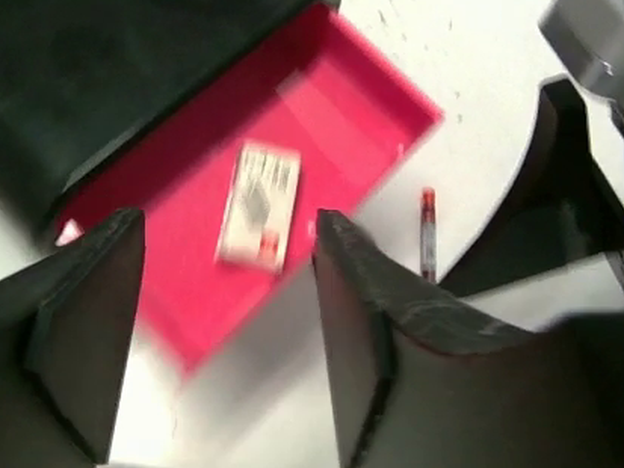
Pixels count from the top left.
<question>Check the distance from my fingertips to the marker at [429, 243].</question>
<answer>The marker at [429, 243] is 31 centimetres away.</answer>
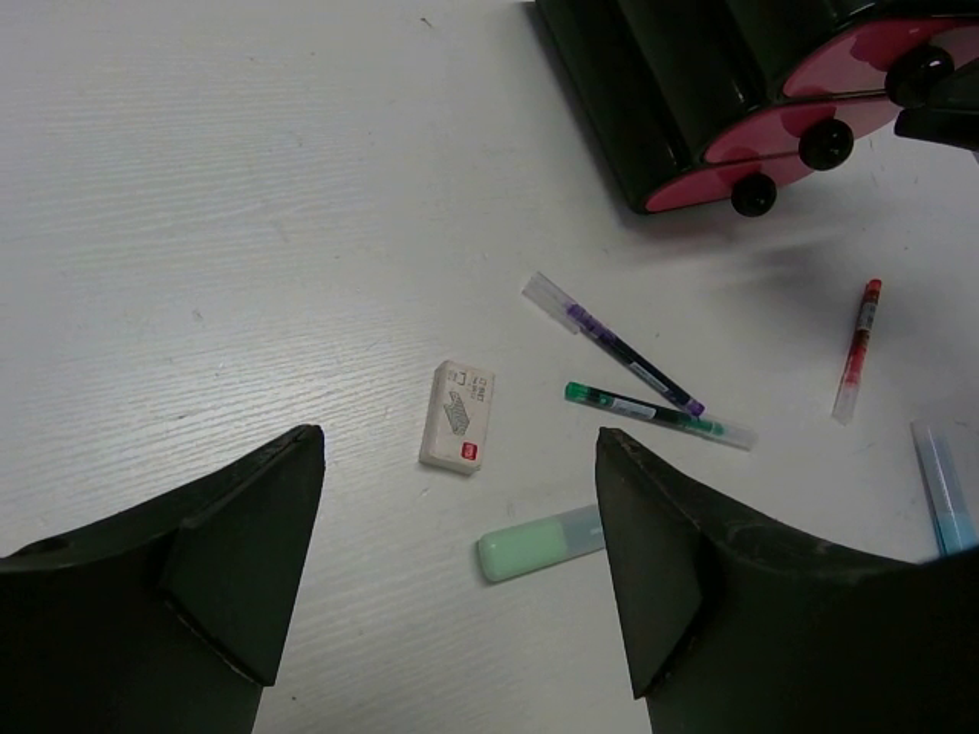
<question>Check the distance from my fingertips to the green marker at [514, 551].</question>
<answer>The green marker at [514, 551] is 18 centimetres away.</answer>
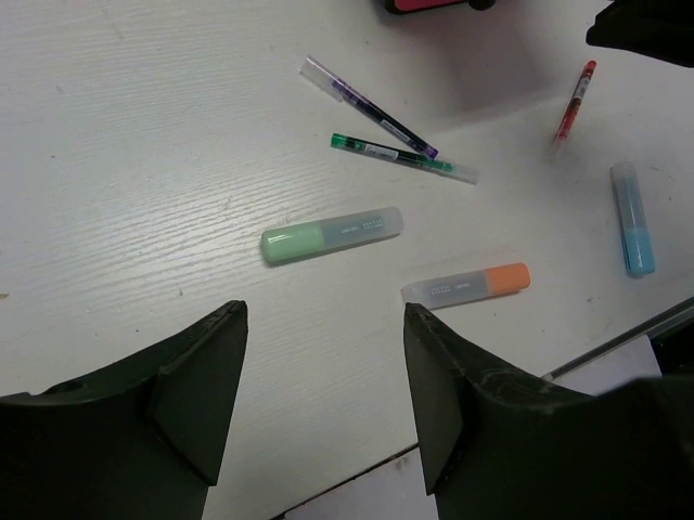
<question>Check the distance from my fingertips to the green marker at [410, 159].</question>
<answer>The green marker at [410, 159] is 26 centimetres away.</answer>
